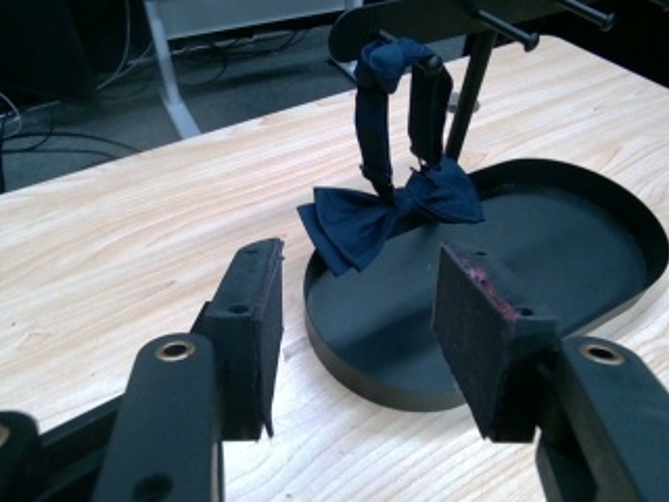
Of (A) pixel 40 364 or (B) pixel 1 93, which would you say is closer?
(A) pixel 40 364

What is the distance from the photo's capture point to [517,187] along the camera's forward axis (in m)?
0.428

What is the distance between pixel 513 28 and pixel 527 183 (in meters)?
0.227

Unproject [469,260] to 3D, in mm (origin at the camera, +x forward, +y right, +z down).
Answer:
(93, 27, 2)

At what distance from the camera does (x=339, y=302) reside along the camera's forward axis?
336 millimetres

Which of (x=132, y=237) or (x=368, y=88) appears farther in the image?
(x=132, y=237)

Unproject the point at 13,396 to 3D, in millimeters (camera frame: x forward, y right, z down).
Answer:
(280, -205, 93)

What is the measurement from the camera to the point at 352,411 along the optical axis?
28.5 cm

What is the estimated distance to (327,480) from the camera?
0.846 feet

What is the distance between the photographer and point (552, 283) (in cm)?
35.5

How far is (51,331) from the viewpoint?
311mm

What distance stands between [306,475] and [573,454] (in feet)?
0.729

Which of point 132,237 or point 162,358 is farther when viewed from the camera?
point 132,237

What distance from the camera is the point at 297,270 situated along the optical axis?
1.171 feet

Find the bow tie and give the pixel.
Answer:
[385, 212]

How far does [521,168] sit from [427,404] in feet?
0.802

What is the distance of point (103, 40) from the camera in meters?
1.658

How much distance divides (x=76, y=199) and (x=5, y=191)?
47.34 inches
